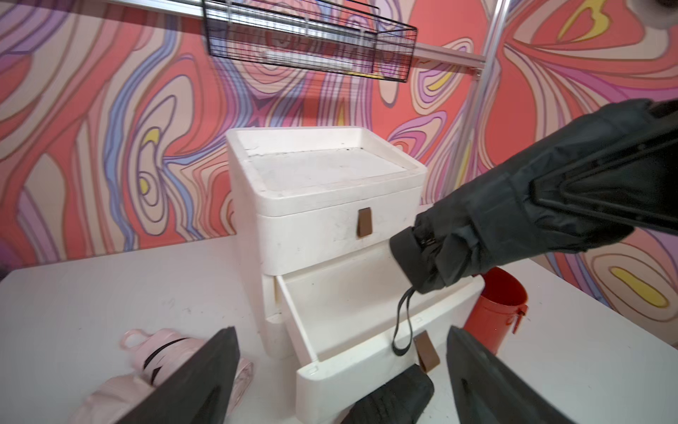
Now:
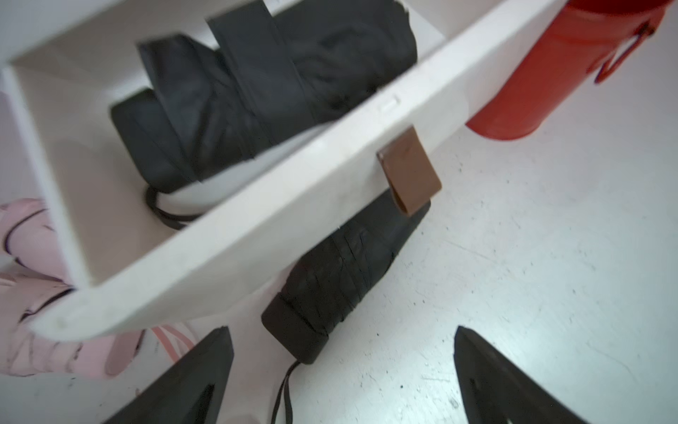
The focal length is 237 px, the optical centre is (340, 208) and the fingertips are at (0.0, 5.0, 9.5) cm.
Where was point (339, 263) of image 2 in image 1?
[378, 419]
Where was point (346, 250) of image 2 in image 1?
[383, 409]
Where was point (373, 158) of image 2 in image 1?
[410, 341]
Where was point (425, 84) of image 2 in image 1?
[431, 315]
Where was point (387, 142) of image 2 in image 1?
[417, 334]
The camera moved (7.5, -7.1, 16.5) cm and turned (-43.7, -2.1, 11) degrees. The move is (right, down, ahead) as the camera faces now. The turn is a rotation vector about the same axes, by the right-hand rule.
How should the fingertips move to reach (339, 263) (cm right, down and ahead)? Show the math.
Match in image 1: (378, 419)
Lens distortion: small, but non-square pixels can throw off triangulation
Depth ≈ 18.3 cm
Right of the camera ≈ -0.1 cm
Down from the camera ≈ 4.0 cm
From the fingertips = (right, down, depth) − fingertips = (-0.1, 4.0, 18.3) − (0.0, 5.0, 9.5) = (-0.1, -1.0, 8.8) cm
Would the fingertips close on that exact spot? no
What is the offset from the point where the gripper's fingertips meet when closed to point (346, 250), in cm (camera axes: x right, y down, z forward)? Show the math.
Match in image 1: (383, 409)
Lens distortion: small, but non-square pixels can throw off triangulation
Depth ≈ 18.5 cm
Right of the camera ≈ 0.5 cm
Down from the camera ≈ 3.1 cm
From the fingertips = (right, down, depth) − fingertips = (0.5, 3.1, 18.5) − (0.0, 5.0, 9.5) = (0.5, -1.9, 9.0) cm
Would the fingertips close on that exact spot? no
